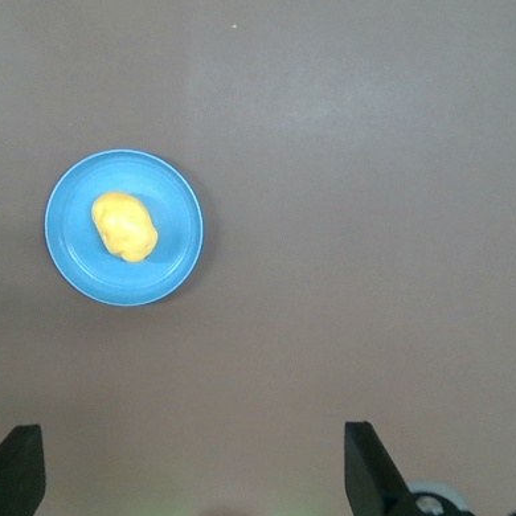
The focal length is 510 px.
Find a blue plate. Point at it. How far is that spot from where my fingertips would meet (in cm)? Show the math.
Where the fingertips would meet: pixel (194, 431), depth ~ 16.4 cm
Blue plate: pixel (109, 279), depth ~ 66.4 cm
Ahead = object depth - fingertip depth = 66.4 - 16.4 = 50.0 cm
Right of the fingertips ~ -14.4 cm
Down from the fingertips ~ -1.5 cm
Straight-line distance = sqrt(ahead**2 + right**2 + down**2) = sqrt(50.0**2 + (-14.4)**2 + (-1.5)**2) = 52.1 cm
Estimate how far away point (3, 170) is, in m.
0.65
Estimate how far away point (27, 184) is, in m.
0.66
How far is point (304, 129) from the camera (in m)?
0.65
